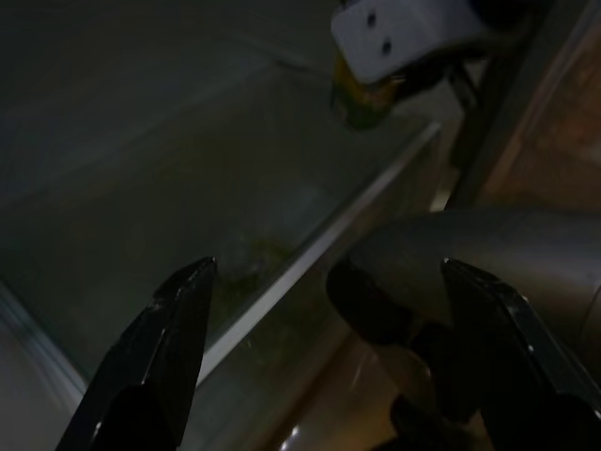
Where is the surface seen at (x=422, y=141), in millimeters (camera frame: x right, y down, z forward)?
(143, -99, 462)

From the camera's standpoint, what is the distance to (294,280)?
328 mm

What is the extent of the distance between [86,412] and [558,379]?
8.0 cm

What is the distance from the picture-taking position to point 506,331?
0.08 metres

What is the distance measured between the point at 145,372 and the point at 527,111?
1.506 ft

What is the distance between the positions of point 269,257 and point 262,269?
0.02 m

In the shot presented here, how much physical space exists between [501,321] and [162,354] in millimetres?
69

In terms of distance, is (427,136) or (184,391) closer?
(184,391)

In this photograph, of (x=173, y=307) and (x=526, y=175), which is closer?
(x=173, y=307)

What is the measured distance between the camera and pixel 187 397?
0.278 feet

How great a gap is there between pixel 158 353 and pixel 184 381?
0.050 ft

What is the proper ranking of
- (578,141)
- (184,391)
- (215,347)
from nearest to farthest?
(184,391), (215,347), (578,141)

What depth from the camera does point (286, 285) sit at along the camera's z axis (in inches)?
12.67

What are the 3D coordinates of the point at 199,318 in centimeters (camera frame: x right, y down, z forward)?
(-2.5, 2.3, 9.2)

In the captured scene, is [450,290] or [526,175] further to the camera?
[526,175]

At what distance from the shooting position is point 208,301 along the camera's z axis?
9.9 cm

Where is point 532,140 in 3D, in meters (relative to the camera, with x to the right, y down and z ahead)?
(0.255, -0.092, 0.424)

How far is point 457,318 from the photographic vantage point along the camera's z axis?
101mm

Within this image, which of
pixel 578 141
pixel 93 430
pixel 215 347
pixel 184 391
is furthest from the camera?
pixel 578 141

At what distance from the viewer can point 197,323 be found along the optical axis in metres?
0.09

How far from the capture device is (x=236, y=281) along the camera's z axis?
467 mm

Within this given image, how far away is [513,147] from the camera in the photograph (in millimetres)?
437
